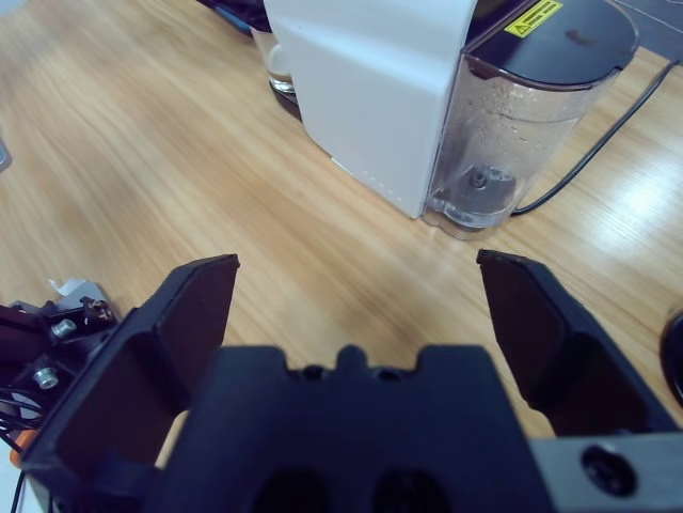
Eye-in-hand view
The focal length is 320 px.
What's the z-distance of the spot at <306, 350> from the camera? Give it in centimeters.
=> It's 28.0 cm away.
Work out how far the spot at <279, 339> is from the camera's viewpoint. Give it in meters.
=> That's 0.285 m.
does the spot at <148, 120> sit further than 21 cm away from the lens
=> Yes
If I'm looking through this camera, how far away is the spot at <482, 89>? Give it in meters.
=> 0.177 m, roughly.
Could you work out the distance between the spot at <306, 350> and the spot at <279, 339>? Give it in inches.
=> That's roughly 1.1 in.
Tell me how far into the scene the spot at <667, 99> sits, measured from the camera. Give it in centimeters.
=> 36.7 cm or so.
